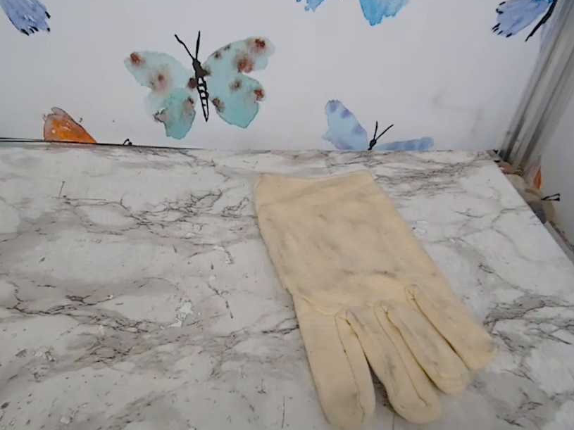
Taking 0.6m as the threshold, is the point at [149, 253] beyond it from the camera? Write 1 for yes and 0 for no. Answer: 0
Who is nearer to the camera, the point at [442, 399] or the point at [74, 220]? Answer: The point at [442, 399]
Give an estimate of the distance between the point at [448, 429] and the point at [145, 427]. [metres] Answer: ~0.190m
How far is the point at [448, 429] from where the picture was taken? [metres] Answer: ~0.304m
